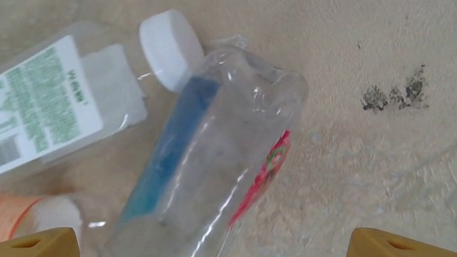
Prompt: Drawing a vertical divider line midway between the blue-capped bottle at (199,194) and the white-capped bottle at (41,104), which side of it is the white-capped bottle at (41,104) on, left or right?
Response: left

Prompt: Which side of the gripper, left or right, faces toward the white-capped bottle at (41,104) in the camera image?
Response: left

Prompt: Using the usual image convention with the origin at the top-left corner, which has a smaller row index: the white-capped bottle at (41,104) or the blue-capped bottle at (199,194)?
Response: the white-capped bottle

